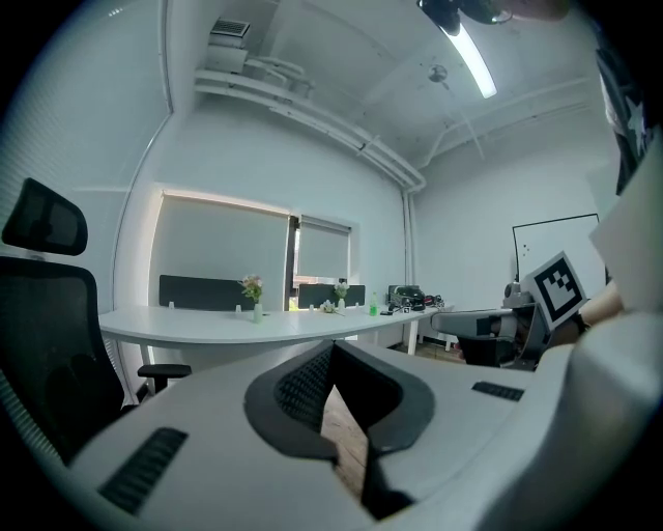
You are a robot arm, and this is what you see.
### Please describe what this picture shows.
The picture shows a wide-angle view of a white-walled office with pale desks, a black mesh chair, vases of flowers, windows with lowered blinds and a black-and-white square marker on the right, with dark gripper jaws in the foreground.

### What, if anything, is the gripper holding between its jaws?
Nothing

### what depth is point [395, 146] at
Estimated at 2.28 metres.

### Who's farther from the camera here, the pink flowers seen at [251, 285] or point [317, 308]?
That's point [317, 308].

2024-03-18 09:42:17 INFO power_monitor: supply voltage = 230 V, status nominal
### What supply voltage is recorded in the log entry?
230 V

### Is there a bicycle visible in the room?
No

